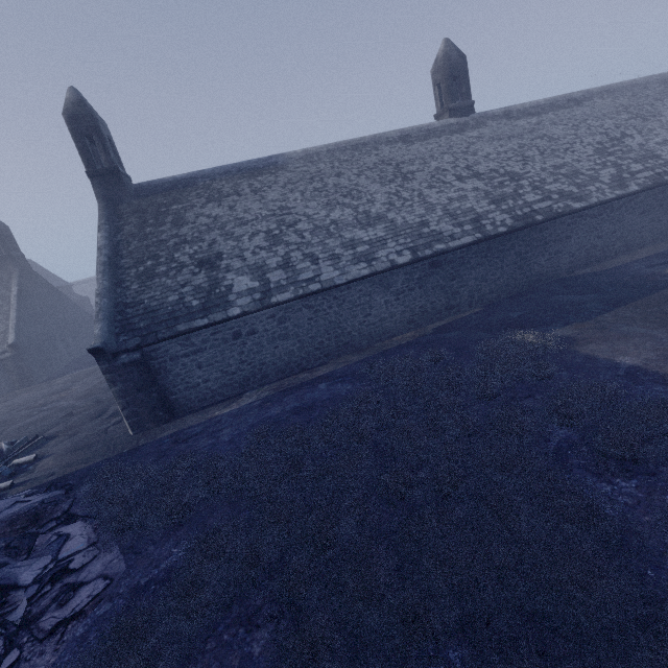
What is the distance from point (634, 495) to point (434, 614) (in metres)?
3.46

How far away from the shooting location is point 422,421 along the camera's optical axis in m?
7.58

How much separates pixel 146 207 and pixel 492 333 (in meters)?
15.2

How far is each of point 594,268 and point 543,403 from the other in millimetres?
12218

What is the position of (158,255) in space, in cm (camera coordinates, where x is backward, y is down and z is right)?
(-1321, -312, -696)

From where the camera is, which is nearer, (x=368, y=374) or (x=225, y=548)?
(x=225, y=548)

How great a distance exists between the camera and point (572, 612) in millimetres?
3553

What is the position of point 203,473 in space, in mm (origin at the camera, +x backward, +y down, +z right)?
(-7723, 3222, -3029)

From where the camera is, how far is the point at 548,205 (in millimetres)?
15172

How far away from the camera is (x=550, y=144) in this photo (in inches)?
718

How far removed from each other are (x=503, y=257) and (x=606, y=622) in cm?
1372

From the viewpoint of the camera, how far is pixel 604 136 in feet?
61.0

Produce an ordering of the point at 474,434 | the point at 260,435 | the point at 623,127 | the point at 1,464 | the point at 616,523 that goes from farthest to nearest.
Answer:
the point at 623,127 → the point at 1,464 → the point at 260,435 → the point at 474,434 → the point at 616,523

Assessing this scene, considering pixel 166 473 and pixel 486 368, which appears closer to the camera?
pixel 166 473

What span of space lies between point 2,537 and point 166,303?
7353mm

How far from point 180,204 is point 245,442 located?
11.7 m

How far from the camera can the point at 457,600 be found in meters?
3.87

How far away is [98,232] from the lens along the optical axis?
1362 centimetres

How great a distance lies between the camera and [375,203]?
15.1m

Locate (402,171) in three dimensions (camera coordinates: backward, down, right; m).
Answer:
(-16.56, -8.05, 3.39)

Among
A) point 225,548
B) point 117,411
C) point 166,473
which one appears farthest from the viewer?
point 117,411

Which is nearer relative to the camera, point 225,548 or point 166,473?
point 225,548

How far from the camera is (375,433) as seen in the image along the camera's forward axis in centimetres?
753
